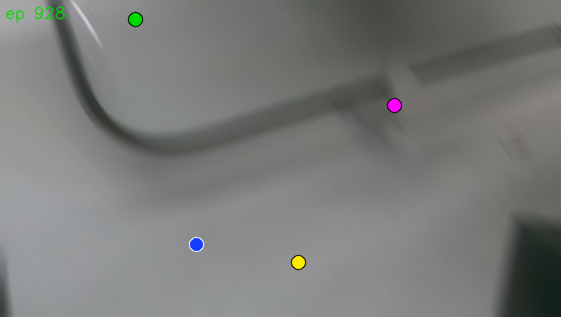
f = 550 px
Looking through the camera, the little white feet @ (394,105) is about 24.5 centimetres away.
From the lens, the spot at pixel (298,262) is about 19.8 centimetres away.
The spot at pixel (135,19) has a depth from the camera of 18.9 centimetres.
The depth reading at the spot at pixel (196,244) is 19.7 centimetres.
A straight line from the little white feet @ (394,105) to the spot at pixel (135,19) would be 11.5 centimetres long.
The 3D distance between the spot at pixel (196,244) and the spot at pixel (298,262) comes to 3.7 centimetres.
